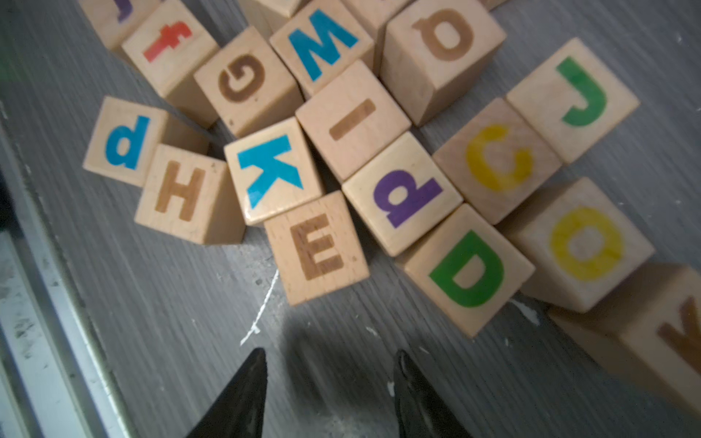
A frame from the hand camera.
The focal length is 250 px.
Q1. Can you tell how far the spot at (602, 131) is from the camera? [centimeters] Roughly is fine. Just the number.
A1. 7

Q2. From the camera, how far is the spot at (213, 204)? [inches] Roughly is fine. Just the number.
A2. 4

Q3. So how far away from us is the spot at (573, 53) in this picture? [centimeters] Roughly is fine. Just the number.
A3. 8

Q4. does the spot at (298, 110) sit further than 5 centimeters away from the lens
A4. Yes.

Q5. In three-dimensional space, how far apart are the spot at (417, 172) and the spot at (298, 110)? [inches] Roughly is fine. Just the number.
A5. 2

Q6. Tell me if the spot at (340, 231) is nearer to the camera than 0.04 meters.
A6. No.

